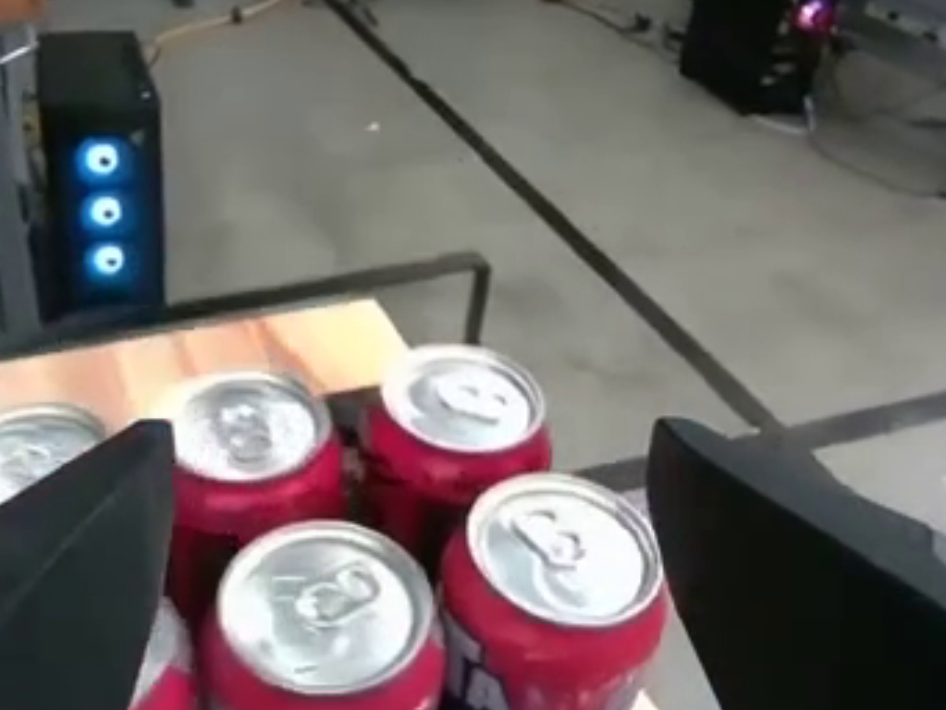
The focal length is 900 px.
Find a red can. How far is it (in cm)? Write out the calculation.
Location: (556, 608)
Edge pixels: (449, 642), (654, 653)
Apparent size = sqrt((654 - 449)^2 + (653 - 642)^2) = 205 px
Physical size ≈ 5.6 cm
Depth = focal length * physical size / apparent size = 900 * 5.6 / 205 = 24.6 cm
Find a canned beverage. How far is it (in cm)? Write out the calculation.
Location: (456, 420)
Edge pixels: (373, 507), (522, 369)
Apparent size = sqrt((522 - 373)^2 + (507 - 369)^2) = 203 px
Physical size ≈ 7.1 cm
Depth = focal length * physical size / apparent size = 900 * 7.1 / 203 = 31.5 cm
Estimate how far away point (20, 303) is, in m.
1.496
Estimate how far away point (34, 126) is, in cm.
177.7
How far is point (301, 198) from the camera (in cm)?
247.8
